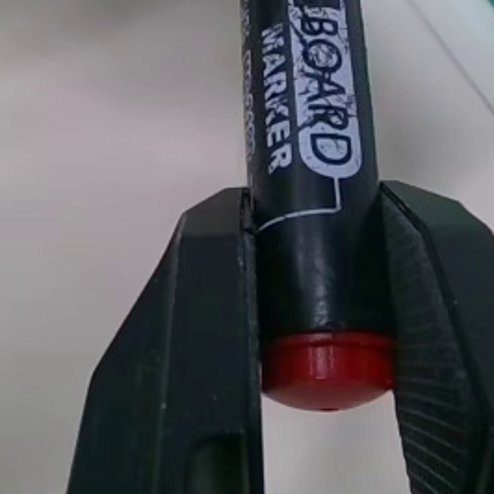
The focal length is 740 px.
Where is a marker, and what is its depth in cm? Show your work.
Position in the image: (294, 78)
Endpoints: (243, 71), (366, 62)
Size in pixels = √((366 - 243)² + (71 - 62)²) = 123 px
Real size ≈ 1.7 cm
Distance = focal length · real size / size in pixels = 740 · 1.7 / 123 = 10.2 cm
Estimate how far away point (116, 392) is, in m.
0.064
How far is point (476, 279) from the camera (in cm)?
7.0
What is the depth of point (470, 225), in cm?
7.9
